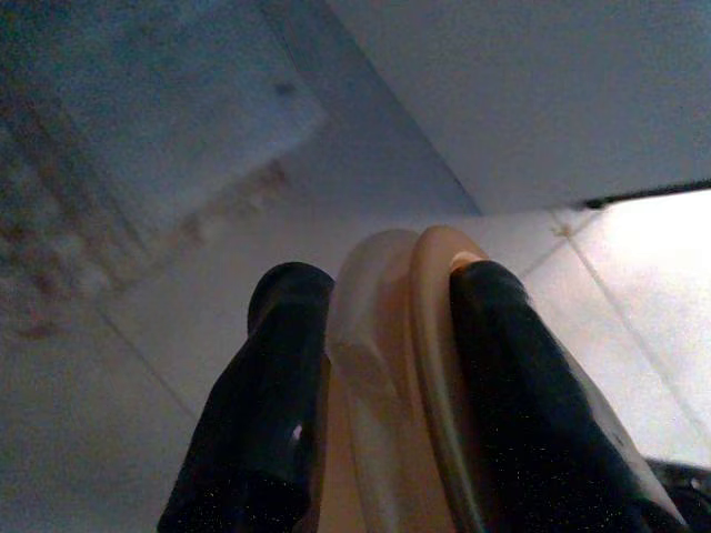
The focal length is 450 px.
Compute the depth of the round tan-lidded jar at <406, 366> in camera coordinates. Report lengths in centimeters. 6.9
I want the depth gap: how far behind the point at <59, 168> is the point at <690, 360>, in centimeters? 15.1
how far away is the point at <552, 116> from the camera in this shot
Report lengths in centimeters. 36.6
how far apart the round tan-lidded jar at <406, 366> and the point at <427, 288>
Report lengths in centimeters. 1.6
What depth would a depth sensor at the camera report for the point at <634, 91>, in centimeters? 28.1
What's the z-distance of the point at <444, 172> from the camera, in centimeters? 64.0
